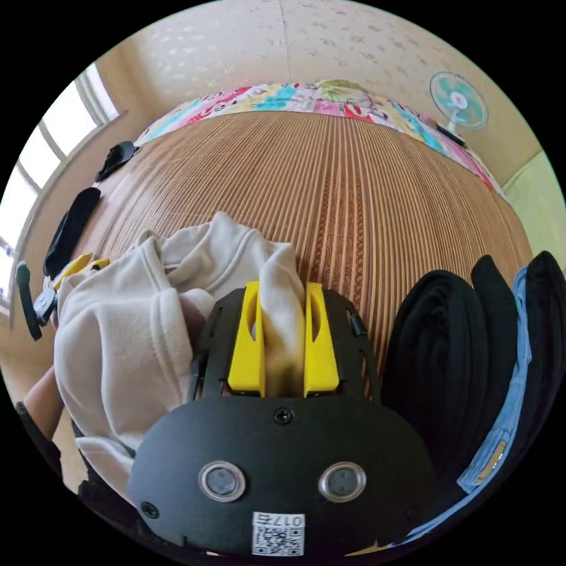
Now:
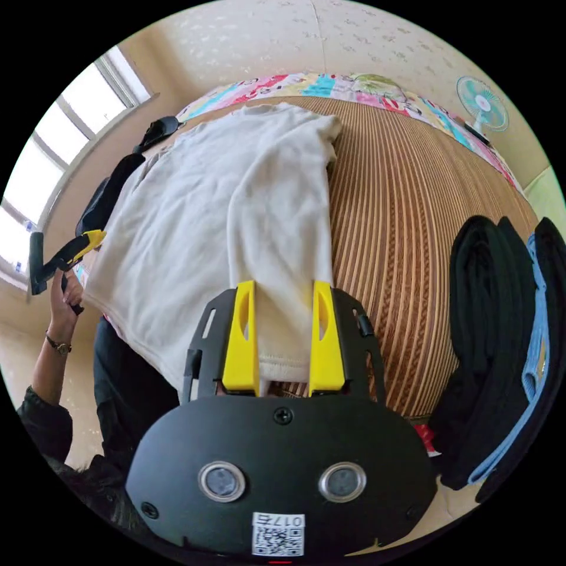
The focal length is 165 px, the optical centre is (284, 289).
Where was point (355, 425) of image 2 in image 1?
on the gripper
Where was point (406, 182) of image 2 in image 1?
[344, 215]
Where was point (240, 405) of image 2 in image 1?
on the gripper
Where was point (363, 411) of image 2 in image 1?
on the gripper
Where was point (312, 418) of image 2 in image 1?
on the gripper
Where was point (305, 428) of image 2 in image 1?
on the gripper
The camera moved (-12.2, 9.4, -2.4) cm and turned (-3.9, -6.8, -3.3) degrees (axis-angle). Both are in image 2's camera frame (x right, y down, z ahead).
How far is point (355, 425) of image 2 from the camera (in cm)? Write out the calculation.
Same point in image 1: it moves with the camera, so can't triangulate
Depth by eye ≈ 4.1 cm
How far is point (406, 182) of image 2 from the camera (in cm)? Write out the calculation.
Same point in image 1: (344, 215)
Lens distortion: too large to triangulate
Depth by eye ≈ 24.3 cm
